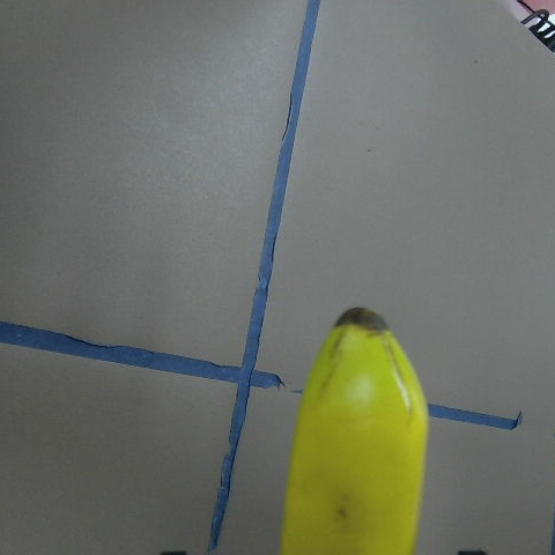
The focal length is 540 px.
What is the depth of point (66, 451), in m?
0.28
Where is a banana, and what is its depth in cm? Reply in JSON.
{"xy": [355, 488], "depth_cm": 12.4}
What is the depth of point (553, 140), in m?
0.57
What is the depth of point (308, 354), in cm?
37.1
